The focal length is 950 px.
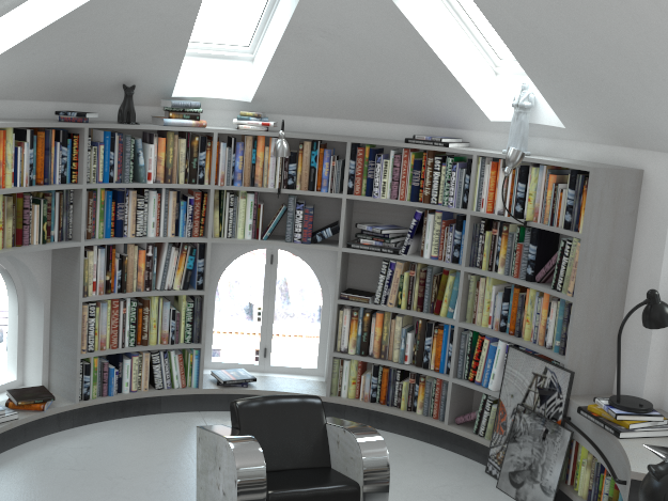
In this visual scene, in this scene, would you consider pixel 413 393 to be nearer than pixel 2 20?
No

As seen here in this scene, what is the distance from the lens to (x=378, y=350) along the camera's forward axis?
678cm

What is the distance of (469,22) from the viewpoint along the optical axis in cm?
598

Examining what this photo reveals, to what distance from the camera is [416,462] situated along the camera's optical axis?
6.30 metres

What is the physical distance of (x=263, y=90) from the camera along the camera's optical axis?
261 inches

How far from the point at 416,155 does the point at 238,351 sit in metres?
26.5

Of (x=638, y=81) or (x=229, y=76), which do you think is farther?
(x=229, y=76)

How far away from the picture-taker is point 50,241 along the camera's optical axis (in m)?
6.04

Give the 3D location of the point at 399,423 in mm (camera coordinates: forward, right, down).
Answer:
(6757, 461, 1230)

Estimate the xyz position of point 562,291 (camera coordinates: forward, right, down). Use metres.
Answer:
(5.75, 1.36, 0.24)

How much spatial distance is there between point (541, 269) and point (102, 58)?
3060 millimetres

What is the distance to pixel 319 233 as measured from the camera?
6.78m

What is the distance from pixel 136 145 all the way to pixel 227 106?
808 millimetres

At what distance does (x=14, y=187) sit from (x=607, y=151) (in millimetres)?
3614

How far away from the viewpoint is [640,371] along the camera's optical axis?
5.60 metres

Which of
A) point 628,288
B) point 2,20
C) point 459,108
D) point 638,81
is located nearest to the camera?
point 638,81

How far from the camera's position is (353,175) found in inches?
262

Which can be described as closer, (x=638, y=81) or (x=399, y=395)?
(x=638, y=81)

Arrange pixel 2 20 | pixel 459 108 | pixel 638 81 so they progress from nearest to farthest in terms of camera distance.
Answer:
pixel 638 81 < pixel 2 20 < pixel 459 108

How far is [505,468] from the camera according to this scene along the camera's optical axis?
5963 millimetres

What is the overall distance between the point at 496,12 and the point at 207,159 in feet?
7.75

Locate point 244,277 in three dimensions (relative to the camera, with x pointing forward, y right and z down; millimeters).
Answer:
(32185, -3066, 912)

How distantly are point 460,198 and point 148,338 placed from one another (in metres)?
2.37
